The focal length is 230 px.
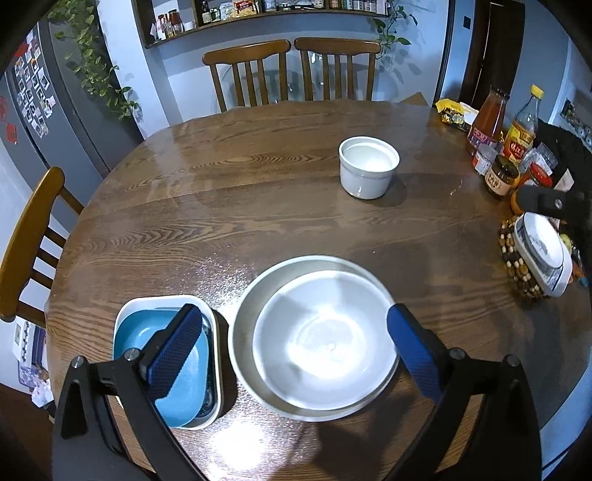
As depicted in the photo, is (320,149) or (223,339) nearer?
(223,339)

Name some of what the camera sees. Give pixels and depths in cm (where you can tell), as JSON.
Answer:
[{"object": "round wooden tabletop", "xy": [259, 207], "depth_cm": 32.2}, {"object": "dark doorway", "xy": [491, 48]}, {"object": "wall", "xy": [178, 86], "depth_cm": 102.7}]

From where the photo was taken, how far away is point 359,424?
0.163 metres

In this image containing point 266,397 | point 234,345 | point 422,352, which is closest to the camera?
point 422,352

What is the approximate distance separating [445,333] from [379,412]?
0.375 ft

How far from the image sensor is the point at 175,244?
29.4cm

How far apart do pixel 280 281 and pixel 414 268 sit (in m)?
0.167

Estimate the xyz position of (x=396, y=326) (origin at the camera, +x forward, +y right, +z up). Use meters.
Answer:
(0.100, 0.049, -0.042)

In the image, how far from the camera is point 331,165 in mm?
366

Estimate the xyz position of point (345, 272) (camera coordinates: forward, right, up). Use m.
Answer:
(0.193, 0.041, -0.027)

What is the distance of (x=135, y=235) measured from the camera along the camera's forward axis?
31.0cm

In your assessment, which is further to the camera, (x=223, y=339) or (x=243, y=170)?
(x=243, y=170)

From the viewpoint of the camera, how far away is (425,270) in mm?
250

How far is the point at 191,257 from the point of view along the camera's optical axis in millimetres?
281

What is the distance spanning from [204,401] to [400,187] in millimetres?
390

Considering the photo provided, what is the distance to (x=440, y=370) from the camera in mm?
59

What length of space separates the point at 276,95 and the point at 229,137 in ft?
3.043

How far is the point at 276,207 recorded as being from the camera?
32.0 centimetres
